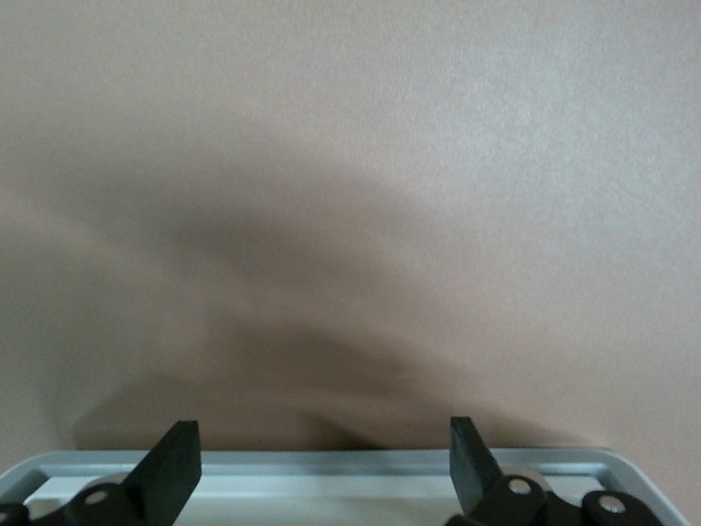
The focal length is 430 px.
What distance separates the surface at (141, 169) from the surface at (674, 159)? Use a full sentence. The surface at (141, 169) and the surface at (674, 159) are 8.4 inches apart.
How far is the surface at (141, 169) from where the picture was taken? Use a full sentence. From the lens, the surface at (141, 169) is about 7.0 inches away.
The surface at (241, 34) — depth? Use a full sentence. The distance from the camera to the surface at (241, 34) comes out to 6.4 inches.
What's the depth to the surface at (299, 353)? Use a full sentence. Along the camera's viewing axis, the surface at (299, 353) is 7.7 inches out.
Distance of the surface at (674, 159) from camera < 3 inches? no
